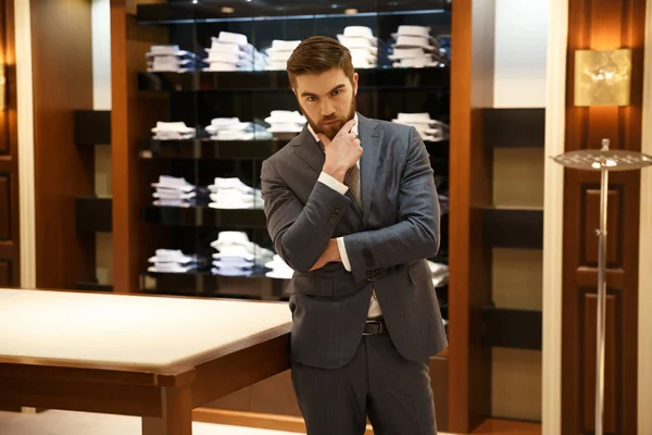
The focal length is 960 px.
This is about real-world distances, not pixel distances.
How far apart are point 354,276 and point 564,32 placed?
102 inches

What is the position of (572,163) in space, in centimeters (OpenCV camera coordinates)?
(108, -24, 423)

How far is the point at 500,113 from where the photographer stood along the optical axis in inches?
204

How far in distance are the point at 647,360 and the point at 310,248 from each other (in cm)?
276

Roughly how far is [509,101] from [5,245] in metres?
3.13

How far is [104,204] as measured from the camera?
5.96 m

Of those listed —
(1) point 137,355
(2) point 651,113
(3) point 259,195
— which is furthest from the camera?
(3) point 259,195

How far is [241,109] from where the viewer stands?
19.0 feet

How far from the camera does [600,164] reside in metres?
4.15

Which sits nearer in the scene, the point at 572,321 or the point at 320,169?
the point at 320,169

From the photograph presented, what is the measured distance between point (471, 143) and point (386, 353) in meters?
2.56

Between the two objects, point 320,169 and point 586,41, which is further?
point 586,41

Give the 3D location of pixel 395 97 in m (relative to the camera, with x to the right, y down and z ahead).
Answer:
(0.39, -0.67, 5.36)

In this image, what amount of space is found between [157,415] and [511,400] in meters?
3.52

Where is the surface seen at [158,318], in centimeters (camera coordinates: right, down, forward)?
(-54, 32, 307)

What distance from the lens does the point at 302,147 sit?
268 cm

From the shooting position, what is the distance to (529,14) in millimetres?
5285

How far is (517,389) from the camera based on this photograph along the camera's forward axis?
18.0 feet

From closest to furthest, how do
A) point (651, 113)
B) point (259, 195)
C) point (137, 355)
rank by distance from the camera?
point (137, 355)
point (651, 113)
point (259, 195)

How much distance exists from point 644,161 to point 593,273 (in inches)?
30.0

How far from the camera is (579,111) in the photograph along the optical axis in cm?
467

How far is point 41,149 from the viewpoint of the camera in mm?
5770

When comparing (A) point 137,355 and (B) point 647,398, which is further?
(B) point 647,398
